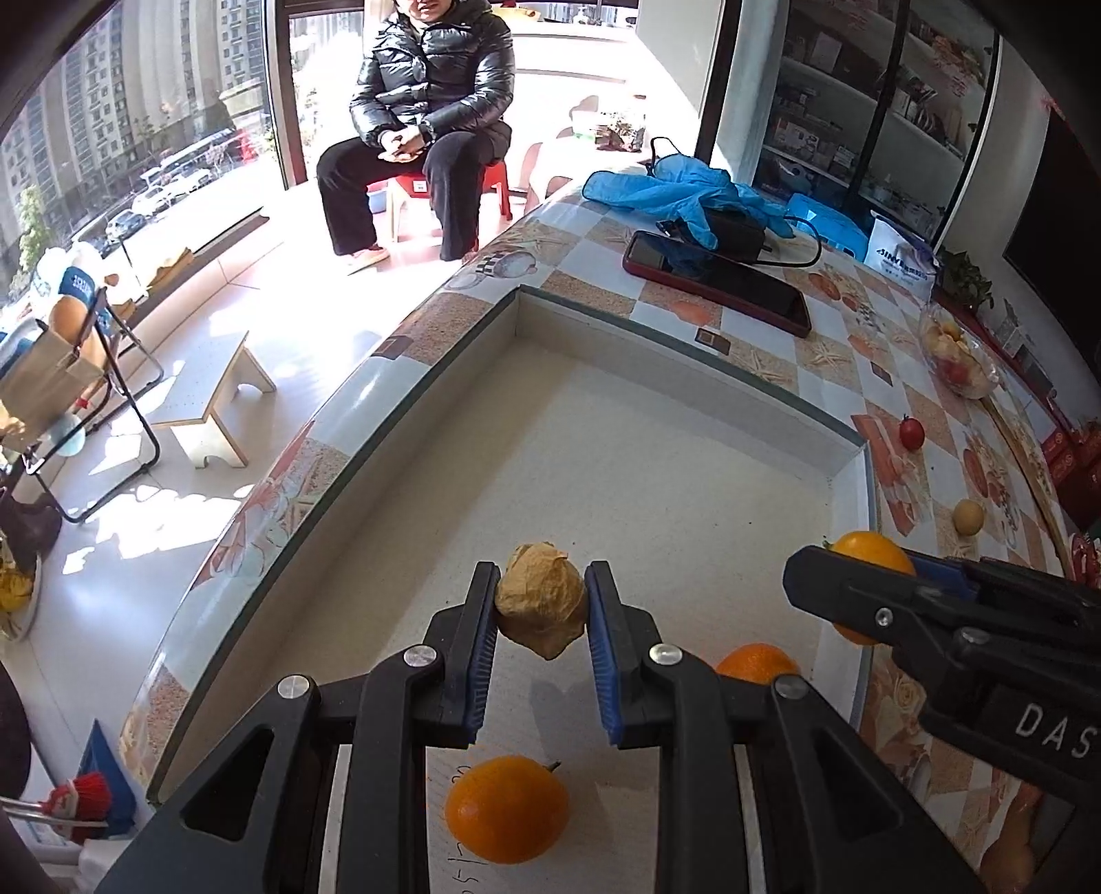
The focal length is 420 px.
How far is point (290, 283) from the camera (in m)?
1.188
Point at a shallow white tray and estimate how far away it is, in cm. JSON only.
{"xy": [643, 459], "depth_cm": 19.4}
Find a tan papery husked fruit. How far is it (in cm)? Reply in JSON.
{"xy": [541, 598], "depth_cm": 10.2}
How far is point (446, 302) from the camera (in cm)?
24.5
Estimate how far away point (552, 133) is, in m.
1.216
